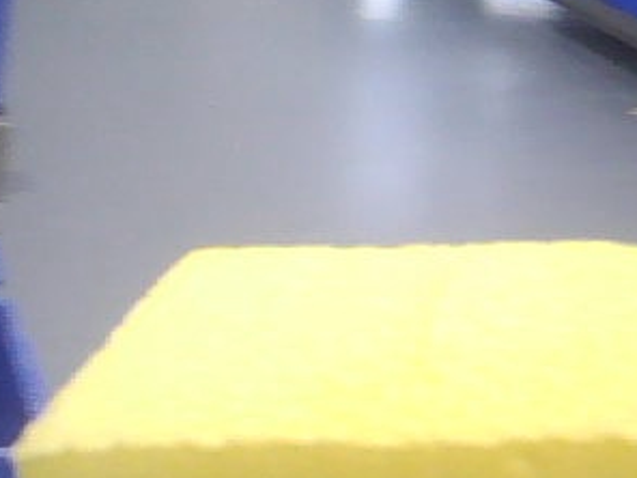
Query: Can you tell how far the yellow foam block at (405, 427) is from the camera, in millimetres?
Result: 73 mm
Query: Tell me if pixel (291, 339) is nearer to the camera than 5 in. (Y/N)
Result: Y
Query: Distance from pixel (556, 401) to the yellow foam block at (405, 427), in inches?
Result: 0.4 in
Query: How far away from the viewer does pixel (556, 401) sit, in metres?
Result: 0.075 m
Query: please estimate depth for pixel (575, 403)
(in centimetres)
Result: 7.5 cm
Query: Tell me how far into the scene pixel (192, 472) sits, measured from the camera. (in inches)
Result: 2.9 in
